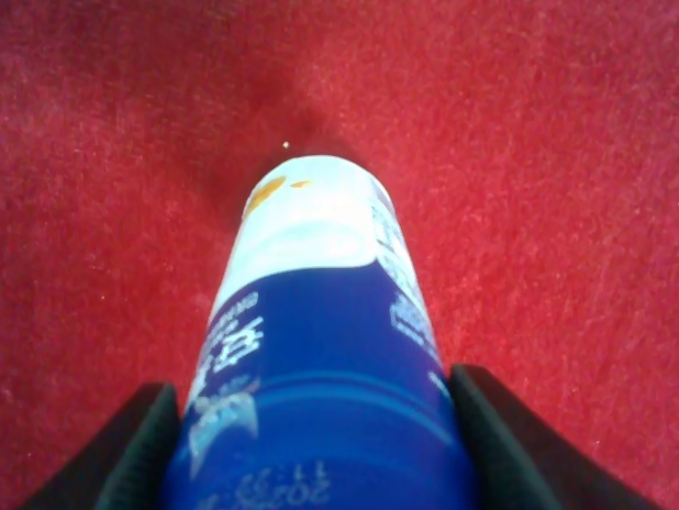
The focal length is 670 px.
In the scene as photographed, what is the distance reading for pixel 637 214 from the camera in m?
0.234

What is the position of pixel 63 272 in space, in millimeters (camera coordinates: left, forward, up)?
(97, 240, -6)

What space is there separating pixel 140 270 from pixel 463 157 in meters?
0.119

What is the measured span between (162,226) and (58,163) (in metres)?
0.038

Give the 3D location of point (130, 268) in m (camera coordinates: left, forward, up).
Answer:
(0.074, 0.240, -0.005)

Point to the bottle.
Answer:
(316, 324)

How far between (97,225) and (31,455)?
103 mm

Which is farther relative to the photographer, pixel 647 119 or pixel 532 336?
pixel 532 336

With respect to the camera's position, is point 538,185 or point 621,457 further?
point 621,457

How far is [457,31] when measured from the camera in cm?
21.3

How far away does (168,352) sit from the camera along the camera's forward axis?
25.2 cm

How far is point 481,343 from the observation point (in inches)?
9.91

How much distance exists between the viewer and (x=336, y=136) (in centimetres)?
22.4

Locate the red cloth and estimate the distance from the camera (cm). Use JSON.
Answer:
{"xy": [558, 159], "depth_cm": 22.7}

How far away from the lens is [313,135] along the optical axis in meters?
0.224

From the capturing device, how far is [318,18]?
21.1cm

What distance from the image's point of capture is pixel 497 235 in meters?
0.236

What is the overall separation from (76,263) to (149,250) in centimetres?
2.6
